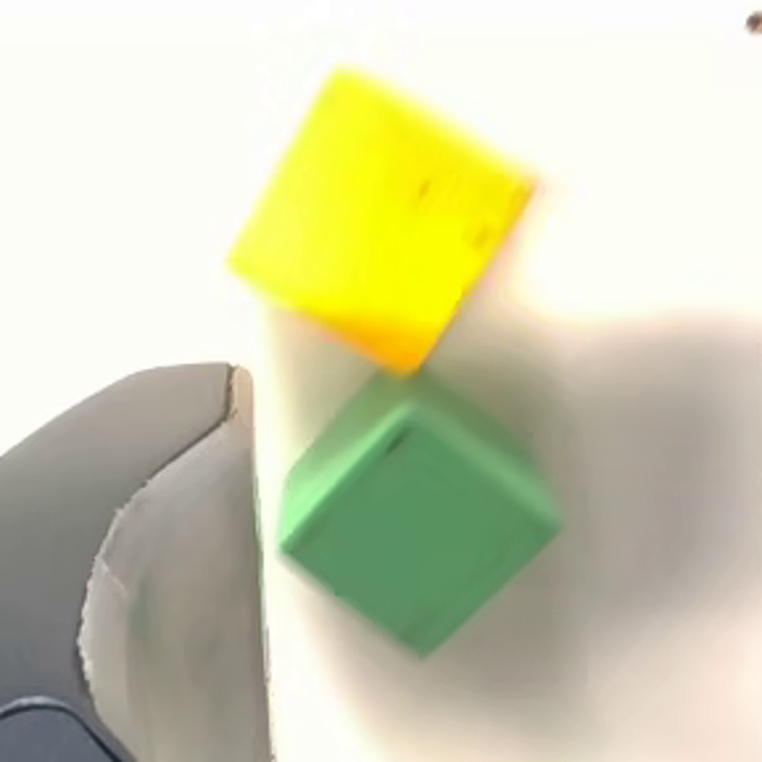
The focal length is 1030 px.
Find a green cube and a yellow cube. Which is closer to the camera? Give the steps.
Green cube: at (417, 507), depth ≈ 19.9 cm
Yellow cube: at (388, 212), depth ≈ 17.8 cm
Depths: 17.8 < 19.9
Closer to the camera: yellow cube
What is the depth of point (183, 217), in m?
0.221
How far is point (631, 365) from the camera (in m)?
0.223
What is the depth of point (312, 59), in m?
0.206
